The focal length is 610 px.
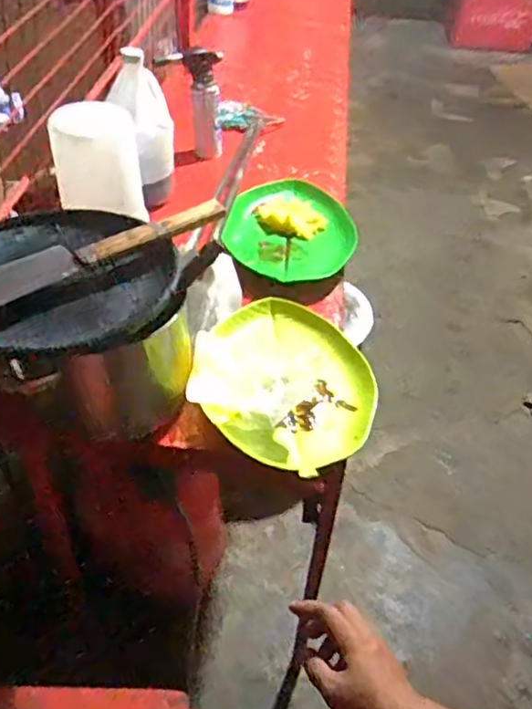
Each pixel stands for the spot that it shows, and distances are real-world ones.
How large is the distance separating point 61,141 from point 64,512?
674 millimetres

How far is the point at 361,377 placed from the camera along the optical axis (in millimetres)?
951

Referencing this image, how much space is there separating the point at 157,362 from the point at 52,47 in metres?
0.60

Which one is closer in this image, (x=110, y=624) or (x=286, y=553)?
(x=110, y=624)

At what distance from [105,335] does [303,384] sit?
310 mm

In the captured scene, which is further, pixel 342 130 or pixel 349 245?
pixel 342 130

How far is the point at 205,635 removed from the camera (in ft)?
4.46

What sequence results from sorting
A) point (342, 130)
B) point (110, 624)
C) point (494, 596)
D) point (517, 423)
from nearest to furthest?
point (110, 624), point (494, 596), point (342, 130), point (517, 423)

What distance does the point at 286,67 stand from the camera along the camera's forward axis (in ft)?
6.94

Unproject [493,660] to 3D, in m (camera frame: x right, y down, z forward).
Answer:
(0.574, 0.771, 1.465)

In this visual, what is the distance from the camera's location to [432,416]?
222.3 cm

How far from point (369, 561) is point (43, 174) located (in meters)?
1.23

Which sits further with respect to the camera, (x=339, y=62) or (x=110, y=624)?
(x=339, y=62)

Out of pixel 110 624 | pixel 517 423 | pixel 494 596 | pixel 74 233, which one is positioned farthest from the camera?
pixel 517 423

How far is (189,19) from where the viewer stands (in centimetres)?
212.5

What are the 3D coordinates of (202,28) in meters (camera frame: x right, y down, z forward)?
(-0.221, -1.144, 2.225)

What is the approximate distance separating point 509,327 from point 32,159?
1.92 m

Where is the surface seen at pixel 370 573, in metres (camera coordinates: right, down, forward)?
(0.288, 0.600, 1.617)

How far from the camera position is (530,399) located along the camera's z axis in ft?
6.80

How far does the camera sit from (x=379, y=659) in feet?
1.64

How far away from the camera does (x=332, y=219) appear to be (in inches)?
51.56

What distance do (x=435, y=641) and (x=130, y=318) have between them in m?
1.25

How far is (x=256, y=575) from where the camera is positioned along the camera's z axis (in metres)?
1.60
